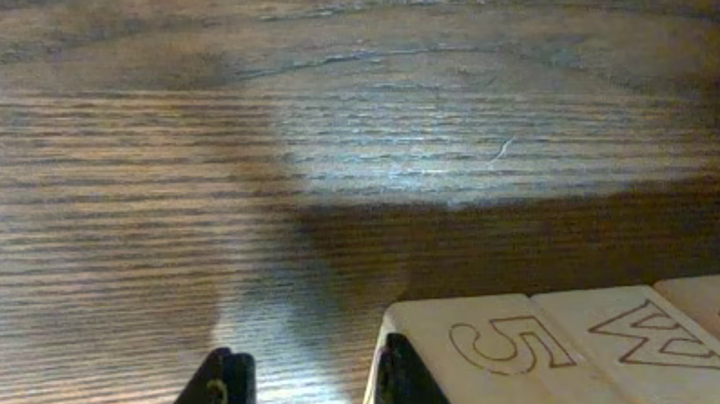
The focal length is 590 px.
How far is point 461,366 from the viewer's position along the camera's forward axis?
0.315ft

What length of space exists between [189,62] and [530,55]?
0.054 m

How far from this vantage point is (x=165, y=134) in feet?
0.268

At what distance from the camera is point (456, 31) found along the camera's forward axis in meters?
0.090

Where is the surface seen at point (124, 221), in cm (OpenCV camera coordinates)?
(-3.5, 0.3, 8.6)

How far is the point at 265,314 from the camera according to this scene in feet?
0.335

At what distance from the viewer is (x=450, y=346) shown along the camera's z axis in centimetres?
10.0

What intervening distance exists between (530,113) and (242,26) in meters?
0.051

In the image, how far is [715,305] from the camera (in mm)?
123

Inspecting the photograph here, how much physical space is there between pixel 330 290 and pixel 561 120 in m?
0.049

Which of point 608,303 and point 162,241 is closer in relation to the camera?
point 162,241

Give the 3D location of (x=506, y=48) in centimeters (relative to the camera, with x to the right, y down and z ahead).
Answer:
(2.3, -2.4, 9.4)

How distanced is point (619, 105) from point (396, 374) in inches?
2.44

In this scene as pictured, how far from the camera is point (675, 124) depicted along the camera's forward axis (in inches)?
4.47

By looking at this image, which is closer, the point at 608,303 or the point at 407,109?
the point at 407,109

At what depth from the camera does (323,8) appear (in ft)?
0.267

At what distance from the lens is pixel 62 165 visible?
3.09 inches

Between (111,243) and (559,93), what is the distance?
7.7 cm

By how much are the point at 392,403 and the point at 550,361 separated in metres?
0.033

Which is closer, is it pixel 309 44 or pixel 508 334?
pixel 309 44

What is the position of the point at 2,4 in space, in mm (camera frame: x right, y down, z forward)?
(-44, -24, 67)
